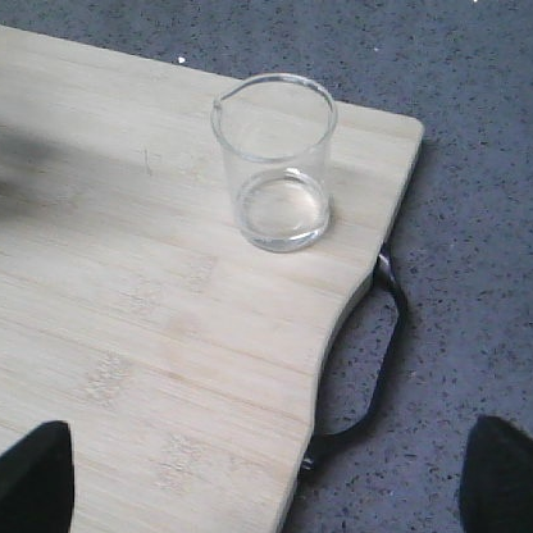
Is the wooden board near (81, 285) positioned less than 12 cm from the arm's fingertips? No
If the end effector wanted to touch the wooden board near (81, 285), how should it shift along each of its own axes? 8.4 cm left / 2.2 cm down / 16.2 cm forward
